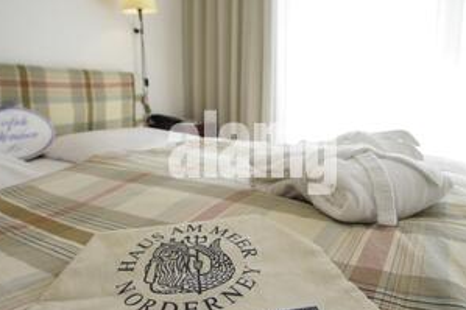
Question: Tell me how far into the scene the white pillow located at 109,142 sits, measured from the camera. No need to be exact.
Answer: 130cm.

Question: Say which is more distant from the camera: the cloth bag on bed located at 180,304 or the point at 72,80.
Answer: It would be the point at 72,80.

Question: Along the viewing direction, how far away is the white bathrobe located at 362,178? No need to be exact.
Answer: About 68cm.

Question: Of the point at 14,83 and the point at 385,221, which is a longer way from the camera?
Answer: The point at 14,83 is farther.

